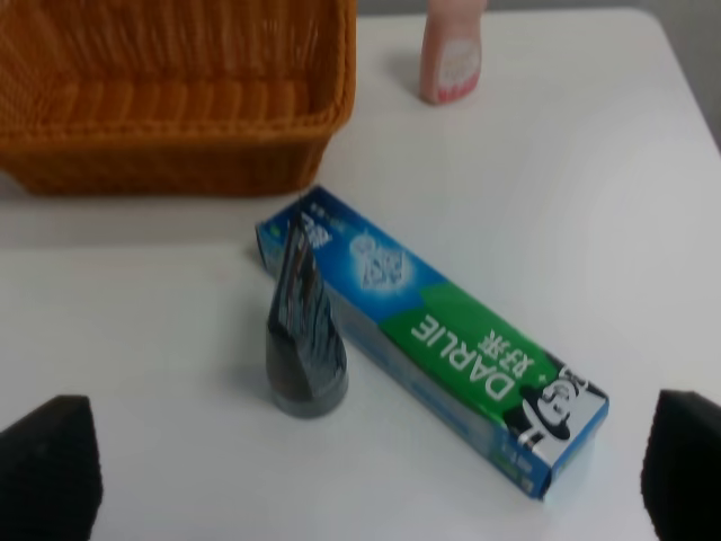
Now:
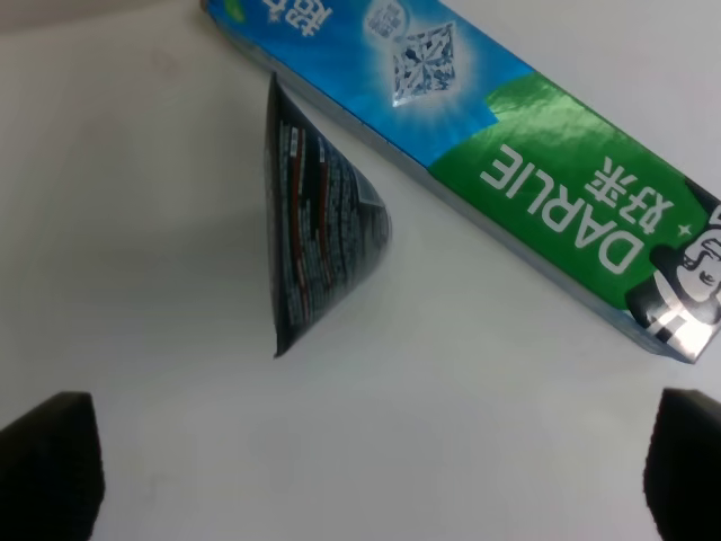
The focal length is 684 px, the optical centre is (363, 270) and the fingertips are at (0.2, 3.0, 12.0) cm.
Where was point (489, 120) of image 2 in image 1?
[420, 301]
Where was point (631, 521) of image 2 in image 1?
out of view
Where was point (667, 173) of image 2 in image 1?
[530, 343]
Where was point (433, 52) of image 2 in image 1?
[389, 264]
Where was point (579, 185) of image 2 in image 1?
[474, 343]
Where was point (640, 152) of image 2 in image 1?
[512, 329]
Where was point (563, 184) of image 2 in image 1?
[464, 341]
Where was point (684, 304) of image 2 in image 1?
[543, 424]
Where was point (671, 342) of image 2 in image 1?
[535, 450]
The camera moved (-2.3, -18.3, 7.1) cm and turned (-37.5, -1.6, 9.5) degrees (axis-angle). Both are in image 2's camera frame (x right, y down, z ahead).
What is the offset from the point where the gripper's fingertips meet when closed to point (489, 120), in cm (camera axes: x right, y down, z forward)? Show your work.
Match in image 1: (420, 301)
Lens distortion: small
Corrected for the turn = (420, 301) rotated by (37.5, 1.6, -9.5) degrees = (416, -221)
Disparity in y = -221 − 120 = -341 px
Pixels from centre = -221 − 270 = -491 px
Depth = (focal length × move down − pixels from centre × move ahead) ÷ disparity = (684 × (-18.3) − (-491) × 7.1) ÷ (-341) = (-12517.2 − (-3486.1)) ÷ (-341) = -9031.1 ÷ (-341) = 26.5 cm
Right of the camera = (x − centre x) × depth ÷ focal length = (489 − 363) × 26.5 ÷ 684 = 4.9 cm
Down from the camera = (y − centre y) × depth ÷ focal length = (120 − 270) × 26.5 ÷ 684 = -5.8 cm
From the fingertips = (right, down, depth) − fingertips = (4.9, -5.8, 26.5) − (0.2, 3.0, 12.0) = (4.7, -8.8, 14.5) cm
Is that point where the fingertips would close? no
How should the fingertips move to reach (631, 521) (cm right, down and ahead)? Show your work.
Match in image 1: out of view, so can't triangulate
Depth ≈ 30.1 cm
Right of the camera ≈ 11.6 cm
Down from the camera ≈ 10.9 cm
From the fingertips = (right, down, depth) − fingertips = (11.6, 10.9, 30.1) − (0.2, 3.0, 12.0) = (11.4, 7.9, 18.1) cm
Is that point where the fingertips would close? no
